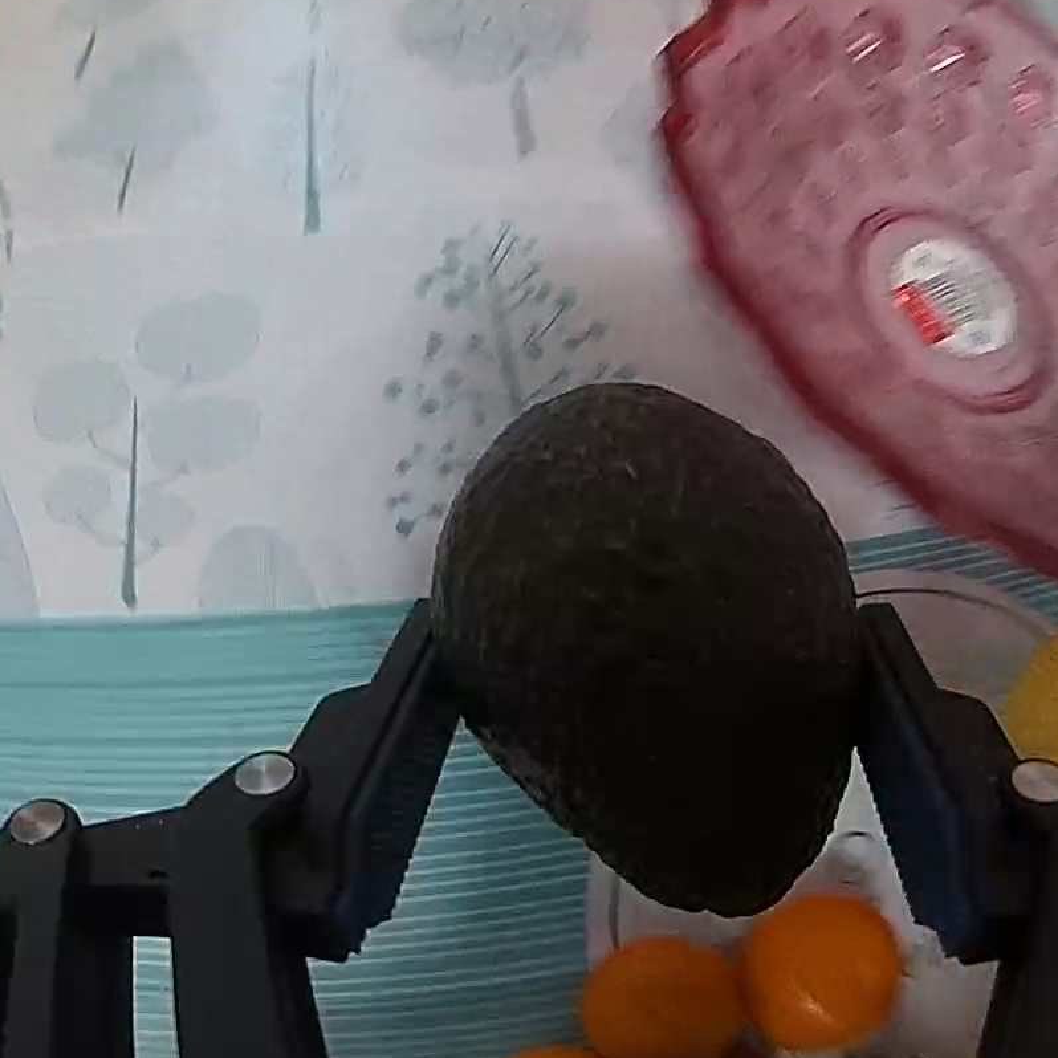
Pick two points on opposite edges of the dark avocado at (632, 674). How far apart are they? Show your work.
Real size: about 5.3 cm
Opposite edges: (526, 791), (805, 485)
Apparent size = sqrt((805 - 526)^2 + (791 - 485)^2) = 414 px
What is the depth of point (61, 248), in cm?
24.0
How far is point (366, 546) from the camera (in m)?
0.22
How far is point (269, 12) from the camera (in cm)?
31.1
